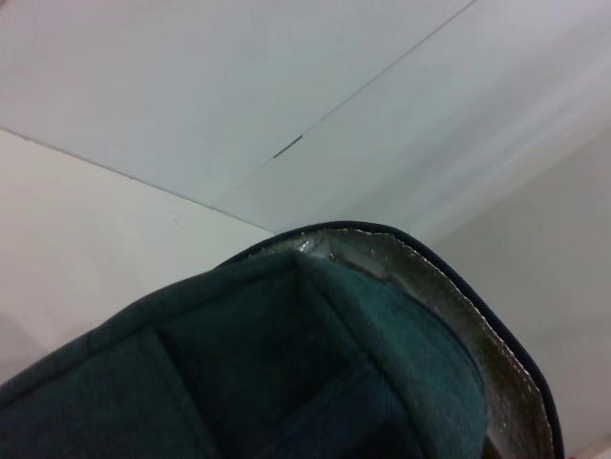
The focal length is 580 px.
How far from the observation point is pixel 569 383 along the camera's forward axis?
155.7 centimetres

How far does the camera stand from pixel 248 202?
74.7 cm

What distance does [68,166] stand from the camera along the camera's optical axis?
0.48 meters

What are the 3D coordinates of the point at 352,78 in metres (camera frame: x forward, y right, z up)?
(0.611, 0.055, 0.161)

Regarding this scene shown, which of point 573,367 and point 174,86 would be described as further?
point 573,367

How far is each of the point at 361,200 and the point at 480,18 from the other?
378 mm

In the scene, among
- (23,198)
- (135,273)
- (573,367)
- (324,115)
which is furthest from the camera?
(573,367)

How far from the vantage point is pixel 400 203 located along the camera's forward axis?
3.590 feet

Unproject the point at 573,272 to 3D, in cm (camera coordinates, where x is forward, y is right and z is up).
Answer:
(156.3, 72.7, -10.6)

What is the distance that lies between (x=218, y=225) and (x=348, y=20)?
0.30 metres

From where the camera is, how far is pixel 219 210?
0.73 m

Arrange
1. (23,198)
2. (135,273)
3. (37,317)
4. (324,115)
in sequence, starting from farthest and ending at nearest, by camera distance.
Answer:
(324,115)
(135,273)
(23,198)
(37,317)

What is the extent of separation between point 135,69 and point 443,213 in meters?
1.03

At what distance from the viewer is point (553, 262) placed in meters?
1.57

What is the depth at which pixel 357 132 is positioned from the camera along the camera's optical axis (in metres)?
0.73

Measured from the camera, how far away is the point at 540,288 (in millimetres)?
1580

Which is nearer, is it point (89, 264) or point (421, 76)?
point (89, 264)

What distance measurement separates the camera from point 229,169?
648mm

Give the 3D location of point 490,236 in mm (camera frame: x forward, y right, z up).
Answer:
(1612, 525, -12)

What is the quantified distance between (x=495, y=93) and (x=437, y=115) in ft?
0.35

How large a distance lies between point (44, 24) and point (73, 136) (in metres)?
0.12

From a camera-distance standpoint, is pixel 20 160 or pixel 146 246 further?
pixel 146 246

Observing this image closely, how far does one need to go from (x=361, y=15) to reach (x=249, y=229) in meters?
0.36
